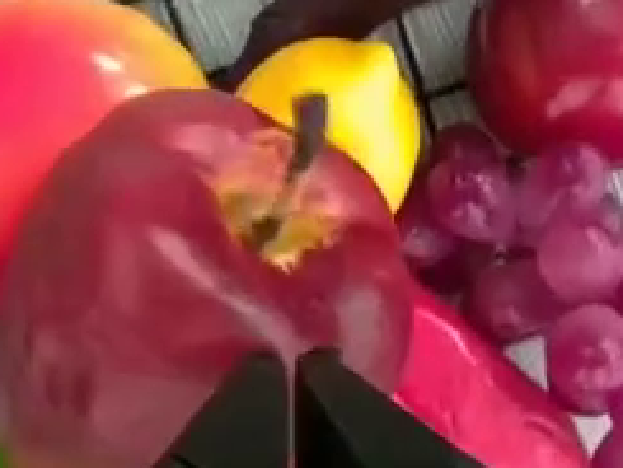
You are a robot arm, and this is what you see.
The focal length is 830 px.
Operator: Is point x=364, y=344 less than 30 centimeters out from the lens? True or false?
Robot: True.
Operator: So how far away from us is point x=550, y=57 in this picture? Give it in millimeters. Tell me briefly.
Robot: Point x=550, y=57 lies at roughly 181 millimeters from the camera.
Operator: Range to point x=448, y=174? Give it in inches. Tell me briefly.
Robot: Point x=448, y=174 is at a depth of 7.4 inches.
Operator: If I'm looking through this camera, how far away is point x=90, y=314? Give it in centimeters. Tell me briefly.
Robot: The range from the camera to point x=90, y=314 is 11.8 centimeters.
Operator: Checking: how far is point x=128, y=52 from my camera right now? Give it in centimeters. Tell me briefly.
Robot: Seen from the camera, point x=128, y=52 lies at a depth of 16.9 centimeters.
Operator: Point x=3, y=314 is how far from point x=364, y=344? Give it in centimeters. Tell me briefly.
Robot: A straight line from point x=364, y=344 to point x=3, y=314 would be 5.8 centimeters long.
